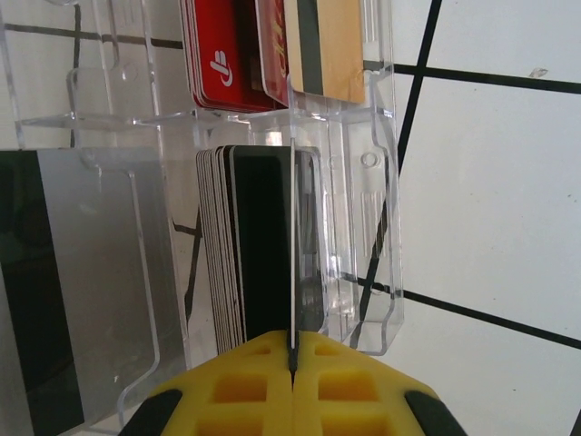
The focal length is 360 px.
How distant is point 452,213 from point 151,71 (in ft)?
0.571

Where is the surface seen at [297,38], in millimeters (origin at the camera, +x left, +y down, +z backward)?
(-3, -61, -121)

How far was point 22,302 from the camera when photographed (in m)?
0.101

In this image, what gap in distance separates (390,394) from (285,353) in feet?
0.080

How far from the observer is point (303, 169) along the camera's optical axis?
0.132m

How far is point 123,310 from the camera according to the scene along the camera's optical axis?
11.8 cm

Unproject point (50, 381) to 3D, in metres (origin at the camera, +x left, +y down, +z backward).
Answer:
(0.071, 0.048, -0.106)

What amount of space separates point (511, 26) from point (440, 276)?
10.7 cm

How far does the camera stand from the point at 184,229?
8.19 inches

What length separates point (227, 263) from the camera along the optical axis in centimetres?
11.1

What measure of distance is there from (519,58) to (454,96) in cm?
2.7

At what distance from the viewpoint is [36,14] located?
0.223 m

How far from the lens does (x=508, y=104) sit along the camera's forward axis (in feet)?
0.476

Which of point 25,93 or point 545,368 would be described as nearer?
point 545,368

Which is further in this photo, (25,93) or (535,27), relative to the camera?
(25,93)

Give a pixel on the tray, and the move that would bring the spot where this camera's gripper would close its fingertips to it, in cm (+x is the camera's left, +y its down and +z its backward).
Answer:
[386,227], offset (-4.4, -3.1, -7.5)

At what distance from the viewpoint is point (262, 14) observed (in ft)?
0.353

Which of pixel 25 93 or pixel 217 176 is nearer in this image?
pixel 217 176
